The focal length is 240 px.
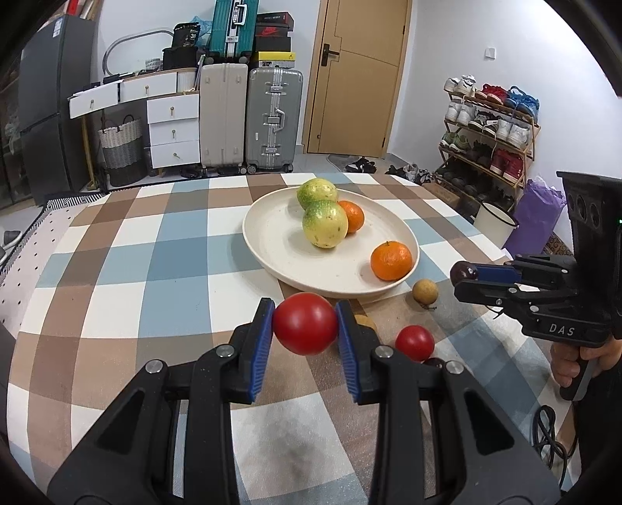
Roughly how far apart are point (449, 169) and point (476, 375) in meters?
2.079

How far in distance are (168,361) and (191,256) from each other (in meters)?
0.146

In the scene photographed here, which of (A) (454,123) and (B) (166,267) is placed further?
(A) (454,123)

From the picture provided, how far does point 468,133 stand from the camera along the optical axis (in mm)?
1517

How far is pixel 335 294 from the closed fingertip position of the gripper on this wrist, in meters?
0.105

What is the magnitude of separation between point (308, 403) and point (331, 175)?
496 mm

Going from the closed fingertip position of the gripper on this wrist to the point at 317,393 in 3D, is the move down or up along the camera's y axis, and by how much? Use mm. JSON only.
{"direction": "down", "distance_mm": 88}

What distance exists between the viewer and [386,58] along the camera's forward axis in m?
1.934

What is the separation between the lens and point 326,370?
0.615ft

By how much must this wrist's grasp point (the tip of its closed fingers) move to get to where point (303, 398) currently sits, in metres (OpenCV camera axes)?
(0.000, 0.090, 0.033)

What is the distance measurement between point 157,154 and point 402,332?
1.970 metres

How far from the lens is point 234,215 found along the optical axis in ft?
1.220

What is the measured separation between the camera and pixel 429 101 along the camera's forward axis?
1941mm

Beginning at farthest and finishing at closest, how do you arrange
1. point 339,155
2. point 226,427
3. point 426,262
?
1. point 339,155
2. point 426,262
3. point 226,427

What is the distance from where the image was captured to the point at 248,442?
126mm

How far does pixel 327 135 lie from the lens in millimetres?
2410

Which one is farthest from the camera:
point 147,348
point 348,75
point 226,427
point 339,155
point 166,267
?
point 339,155

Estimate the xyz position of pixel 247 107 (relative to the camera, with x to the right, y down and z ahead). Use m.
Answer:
(-0.387, -0.939, 1.423)

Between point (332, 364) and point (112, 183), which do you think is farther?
point (112, 183)

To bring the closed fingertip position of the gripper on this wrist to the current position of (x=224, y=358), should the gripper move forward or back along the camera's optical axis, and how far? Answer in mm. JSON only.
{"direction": "back", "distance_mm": 60}

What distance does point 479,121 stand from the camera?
49.74 inches

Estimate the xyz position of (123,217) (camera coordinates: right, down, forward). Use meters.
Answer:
(-0.310, -0.045, 0.323)

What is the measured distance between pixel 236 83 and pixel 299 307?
5.645ft

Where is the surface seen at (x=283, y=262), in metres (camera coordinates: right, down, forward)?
(-0.025, 0.022, 0.285)

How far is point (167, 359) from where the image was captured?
0.170 meters

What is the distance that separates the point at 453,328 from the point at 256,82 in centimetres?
167.4

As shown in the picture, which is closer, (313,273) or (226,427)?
(226,427)
